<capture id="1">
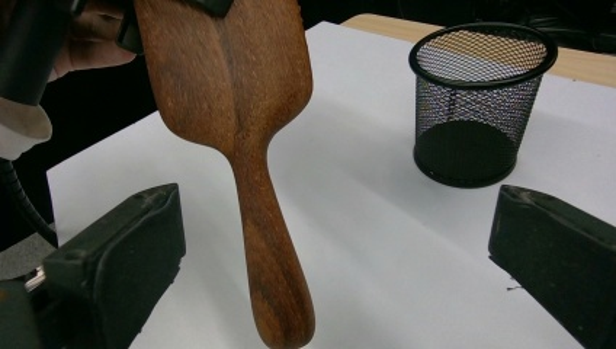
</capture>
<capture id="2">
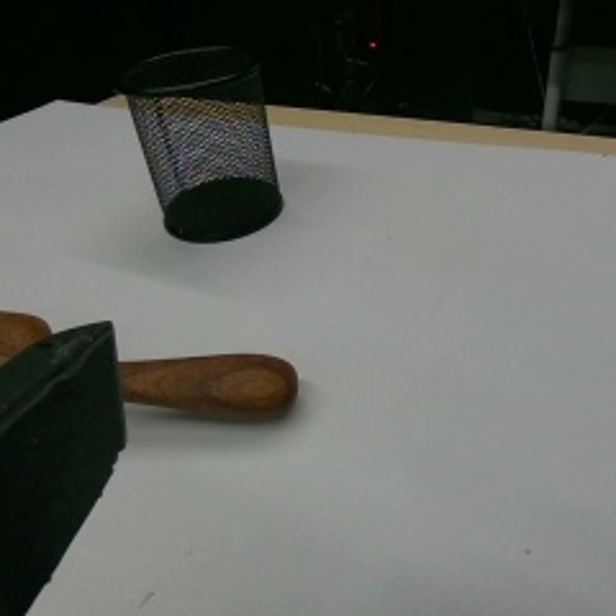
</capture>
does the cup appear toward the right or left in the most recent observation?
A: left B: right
A: left

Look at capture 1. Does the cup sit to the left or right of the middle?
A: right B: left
A: right

